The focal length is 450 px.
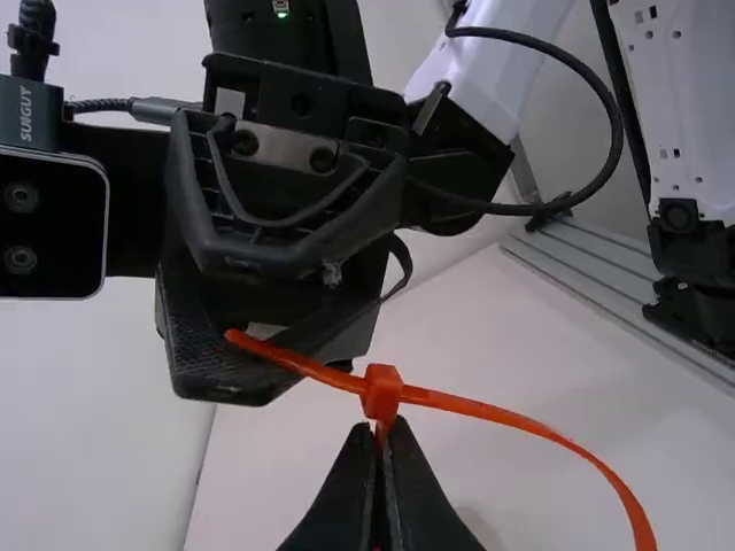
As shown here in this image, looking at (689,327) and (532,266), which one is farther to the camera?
(532,266)

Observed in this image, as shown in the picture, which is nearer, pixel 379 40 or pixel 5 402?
pixel 5 402

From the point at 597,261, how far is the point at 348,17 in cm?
56.8

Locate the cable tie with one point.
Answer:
(482, 406)

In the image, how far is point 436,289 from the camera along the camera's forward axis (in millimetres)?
901

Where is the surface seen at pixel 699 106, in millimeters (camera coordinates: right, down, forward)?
(235, -127, 323)

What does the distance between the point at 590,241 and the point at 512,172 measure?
0.730 feet

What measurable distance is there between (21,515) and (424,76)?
57.0 centimetres

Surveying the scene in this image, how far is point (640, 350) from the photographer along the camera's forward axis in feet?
1.73

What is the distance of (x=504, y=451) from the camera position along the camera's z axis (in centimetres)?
49.9

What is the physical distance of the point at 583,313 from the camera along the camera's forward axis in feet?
2.06

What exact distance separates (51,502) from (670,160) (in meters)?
0.70

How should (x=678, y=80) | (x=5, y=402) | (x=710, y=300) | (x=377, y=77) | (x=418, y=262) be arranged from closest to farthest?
(x=678, y=80)
(x=710, y=300)
(x=5, y=402)
(x=377, y=77)
(x=418, y=262)

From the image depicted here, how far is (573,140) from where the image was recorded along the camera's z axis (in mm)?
833

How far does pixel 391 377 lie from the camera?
0.08 m

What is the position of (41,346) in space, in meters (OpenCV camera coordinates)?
(-0.453, 0.090, 0.599)

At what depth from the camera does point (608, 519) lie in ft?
1.28

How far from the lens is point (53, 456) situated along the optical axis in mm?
527
